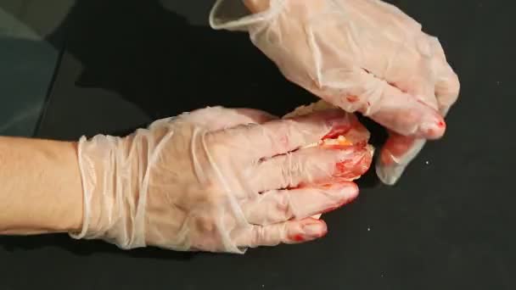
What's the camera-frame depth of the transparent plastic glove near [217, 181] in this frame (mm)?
That's 647 millimeters.
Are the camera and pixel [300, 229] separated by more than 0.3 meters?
Yes
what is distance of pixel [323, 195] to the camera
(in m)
Roughly 0.663 meters from the viewpoint.
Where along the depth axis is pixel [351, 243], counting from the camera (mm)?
688 millimeters, roughly.
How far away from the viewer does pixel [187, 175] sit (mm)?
654 millimeters or so.
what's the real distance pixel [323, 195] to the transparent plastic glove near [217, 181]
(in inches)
I'd say 2.8 inches.
